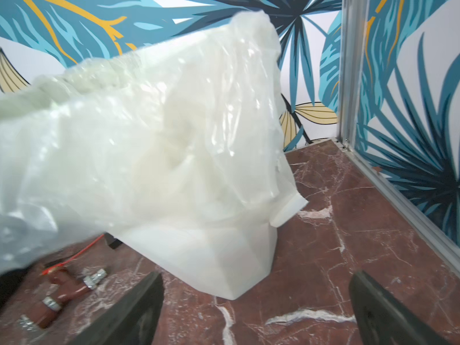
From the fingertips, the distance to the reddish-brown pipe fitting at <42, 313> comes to 0.425 metres.
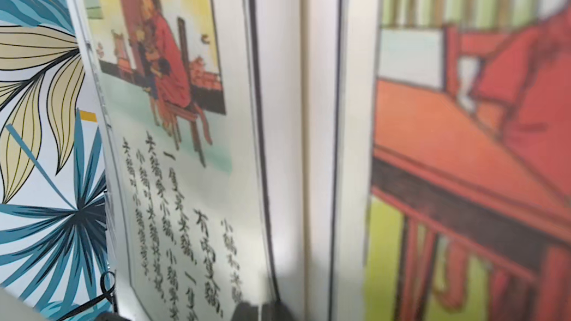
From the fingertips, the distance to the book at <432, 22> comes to 0.079 metres.
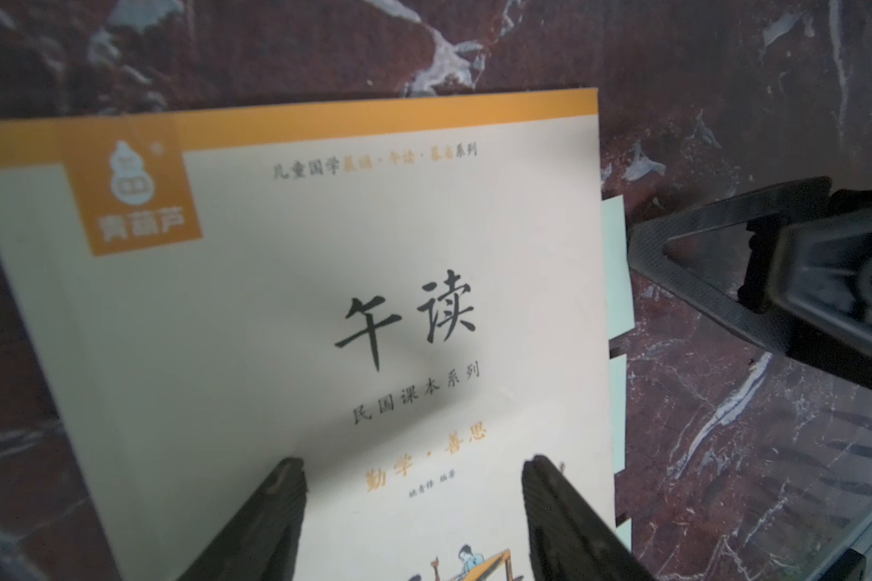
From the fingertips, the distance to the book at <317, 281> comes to 0.054 metres.
